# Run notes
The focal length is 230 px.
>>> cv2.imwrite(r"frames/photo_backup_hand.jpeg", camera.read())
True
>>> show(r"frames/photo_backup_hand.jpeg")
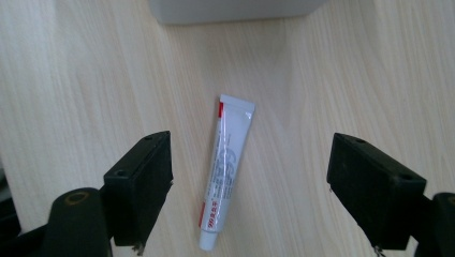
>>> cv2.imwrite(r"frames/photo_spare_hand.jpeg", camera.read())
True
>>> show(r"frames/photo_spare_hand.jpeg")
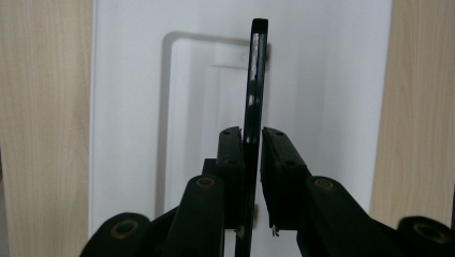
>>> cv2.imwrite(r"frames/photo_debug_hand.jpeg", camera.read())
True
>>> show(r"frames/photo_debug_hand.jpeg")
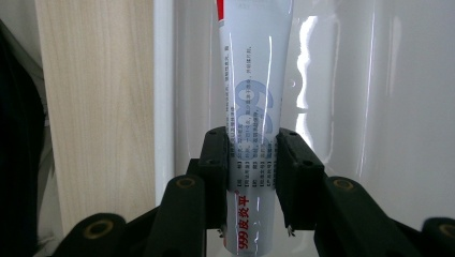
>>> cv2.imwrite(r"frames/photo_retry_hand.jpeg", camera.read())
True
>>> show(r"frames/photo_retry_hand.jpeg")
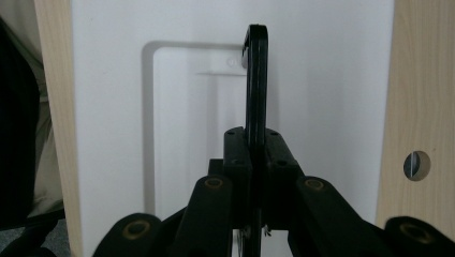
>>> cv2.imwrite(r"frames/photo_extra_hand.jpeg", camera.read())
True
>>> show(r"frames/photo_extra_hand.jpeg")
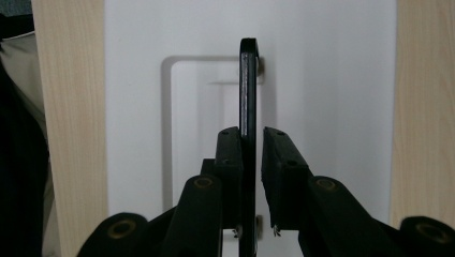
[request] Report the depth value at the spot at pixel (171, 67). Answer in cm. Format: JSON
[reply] {"answer_cm": 27.6}
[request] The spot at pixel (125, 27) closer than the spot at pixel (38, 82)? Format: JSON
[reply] {"answer": true}
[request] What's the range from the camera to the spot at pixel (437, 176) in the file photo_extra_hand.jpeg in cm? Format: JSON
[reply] {"answer_cm": 30.2}
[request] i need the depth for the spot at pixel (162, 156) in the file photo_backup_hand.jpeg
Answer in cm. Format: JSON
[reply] {"answer_cm": 8.9}
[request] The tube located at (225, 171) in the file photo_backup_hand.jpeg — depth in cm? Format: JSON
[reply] {"answer_cm": 20.0}
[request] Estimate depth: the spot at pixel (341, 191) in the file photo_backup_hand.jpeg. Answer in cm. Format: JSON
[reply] {"answer_cm": 9.2}
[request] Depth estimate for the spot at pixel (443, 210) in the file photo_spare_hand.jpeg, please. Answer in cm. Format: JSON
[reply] {"answer_cm": 37.0}
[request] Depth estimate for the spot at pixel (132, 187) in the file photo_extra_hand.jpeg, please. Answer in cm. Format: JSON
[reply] {"answer_cm": 28.2}
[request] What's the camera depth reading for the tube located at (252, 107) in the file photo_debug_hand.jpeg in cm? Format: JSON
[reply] {"answer_cm": 8.9}
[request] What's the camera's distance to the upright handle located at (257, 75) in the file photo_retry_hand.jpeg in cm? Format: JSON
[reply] {"answer_cm": 7.0}
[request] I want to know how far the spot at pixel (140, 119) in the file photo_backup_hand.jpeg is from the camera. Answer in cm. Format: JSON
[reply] {"answer_cm": 20.0}
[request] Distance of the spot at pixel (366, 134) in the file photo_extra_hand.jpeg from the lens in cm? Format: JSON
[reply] {"answer_cm": 29.3}
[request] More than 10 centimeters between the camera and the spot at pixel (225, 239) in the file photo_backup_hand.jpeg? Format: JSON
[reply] {"answer": true}
